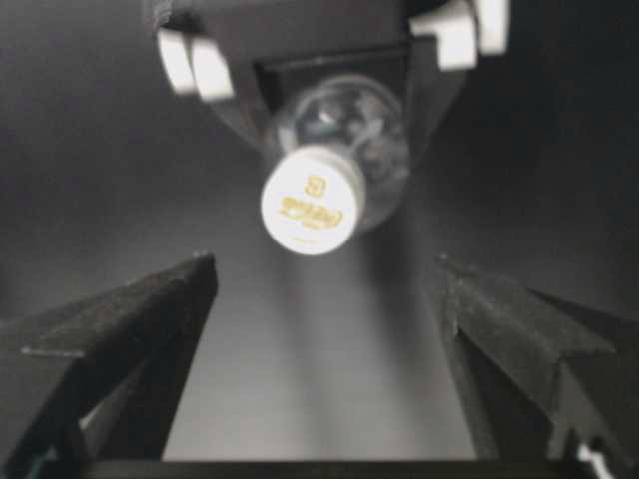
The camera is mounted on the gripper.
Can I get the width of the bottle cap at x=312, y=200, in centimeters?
Approximately 3.3cm.
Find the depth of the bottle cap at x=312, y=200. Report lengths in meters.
Approximately 0.208m.
